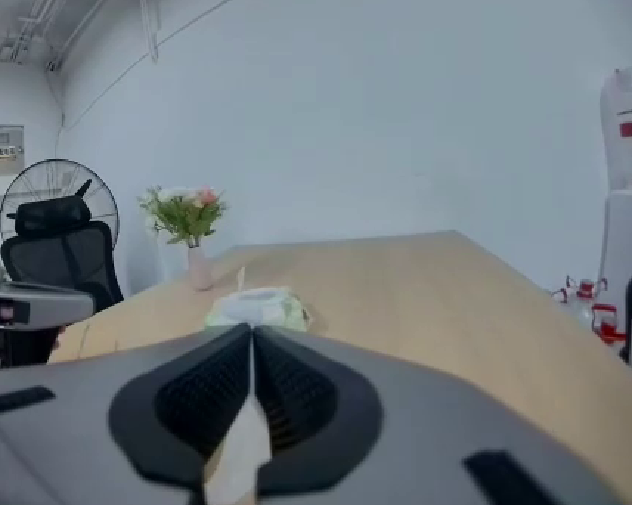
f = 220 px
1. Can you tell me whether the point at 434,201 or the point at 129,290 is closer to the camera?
Going with the point at 434,201.
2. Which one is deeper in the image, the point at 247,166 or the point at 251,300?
The point at 247,166, it's more distant.
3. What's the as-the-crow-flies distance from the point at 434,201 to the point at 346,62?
They're about 66.7 centimeters apart.
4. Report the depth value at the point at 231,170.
Its depth is about 97.8 centimeters.
